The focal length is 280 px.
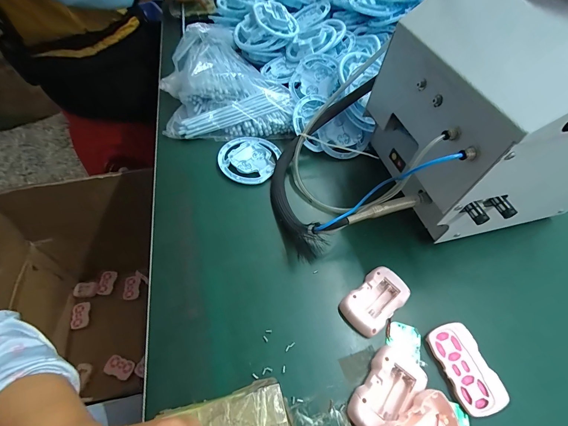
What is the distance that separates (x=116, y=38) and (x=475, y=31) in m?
0.73

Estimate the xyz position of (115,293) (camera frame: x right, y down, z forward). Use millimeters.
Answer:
(-597, 285, 995)

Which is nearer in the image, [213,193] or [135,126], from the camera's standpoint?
[213,193]

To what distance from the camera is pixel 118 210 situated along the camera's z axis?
0.83 m

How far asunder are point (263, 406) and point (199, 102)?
0.51 m

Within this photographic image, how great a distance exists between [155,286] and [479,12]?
1.587ft

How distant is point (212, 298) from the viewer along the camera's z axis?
1.151 ft

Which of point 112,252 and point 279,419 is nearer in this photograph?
point 279,419

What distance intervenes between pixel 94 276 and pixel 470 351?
1.12 metres

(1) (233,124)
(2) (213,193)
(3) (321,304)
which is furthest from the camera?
(1) (233,124)

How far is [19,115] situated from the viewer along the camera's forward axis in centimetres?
129.2

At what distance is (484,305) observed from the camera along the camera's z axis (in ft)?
1.30

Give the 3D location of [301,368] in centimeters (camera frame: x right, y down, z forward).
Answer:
(1.9, 16.8, 30.3)

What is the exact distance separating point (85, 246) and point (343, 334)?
0.91 meters

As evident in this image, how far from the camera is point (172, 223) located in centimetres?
40.6

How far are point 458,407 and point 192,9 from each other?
3.180 ft

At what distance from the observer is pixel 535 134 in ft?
0.77

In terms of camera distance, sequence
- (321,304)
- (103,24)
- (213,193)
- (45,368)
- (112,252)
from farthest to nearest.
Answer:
(112,252)
(103,24)
(213,193)
(321,304)
(45,368)

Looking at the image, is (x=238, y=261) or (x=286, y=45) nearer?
(x=238, y=261)

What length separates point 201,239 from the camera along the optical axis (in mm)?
396

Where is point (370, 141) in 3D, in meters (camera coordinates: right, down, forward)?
(0.158, -0.131, 0.512)

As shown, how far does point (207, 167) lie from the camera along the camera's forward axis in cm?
46.1

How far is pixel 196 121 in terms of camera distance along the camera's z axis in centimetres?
48.3
